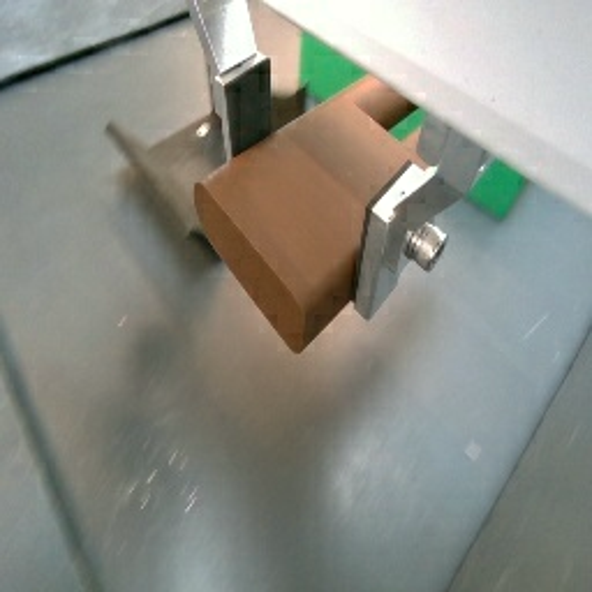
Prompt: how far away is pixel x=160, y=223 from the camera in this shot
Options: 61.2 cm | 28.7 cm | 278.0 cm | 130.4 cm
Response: 28.7 cm

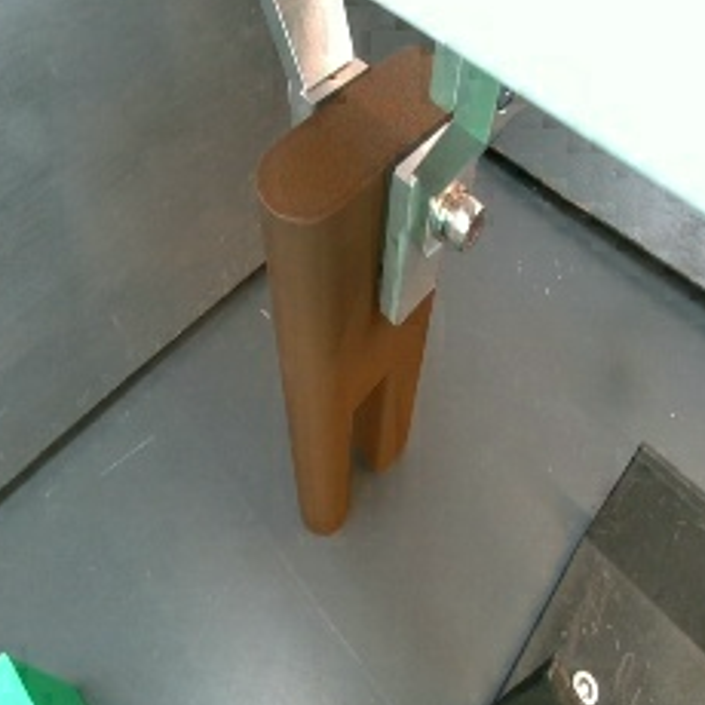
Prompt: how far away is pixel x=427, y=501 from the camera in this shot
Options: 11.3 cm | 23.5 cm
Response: 23.5 cm

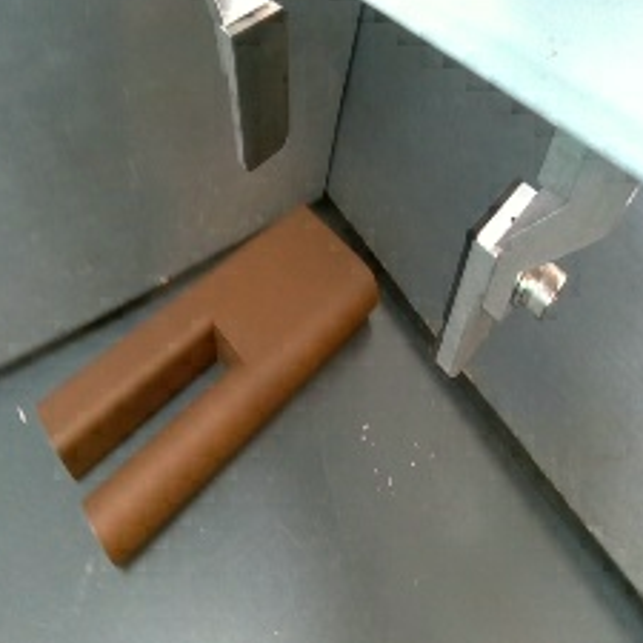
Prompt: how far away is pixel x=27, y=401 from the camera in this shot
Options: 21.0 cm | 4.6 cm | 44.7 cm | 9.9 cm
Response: 21.0 cm

